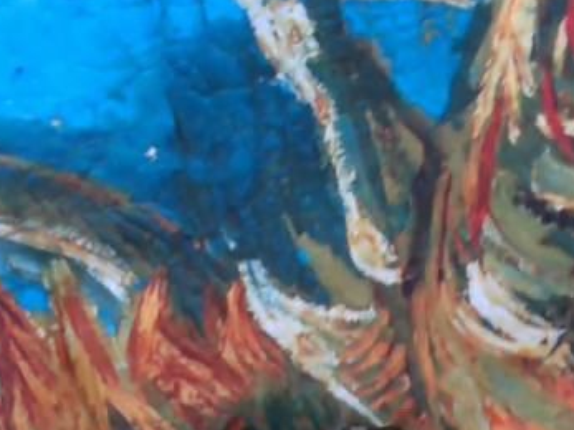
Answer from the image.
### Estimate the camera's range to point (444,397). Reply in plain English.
I'd estimate 27.8 centimeters.

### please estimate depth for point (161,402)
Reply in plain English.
Its depth is about 28.7 centimeters.

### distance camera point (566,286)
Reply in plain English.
It's about 27.3 centimeters away.

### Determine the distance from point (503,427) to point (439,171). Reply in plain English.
Estimated: 10.2 centimeters.

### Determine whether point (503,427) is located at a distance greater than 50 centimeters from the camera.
no

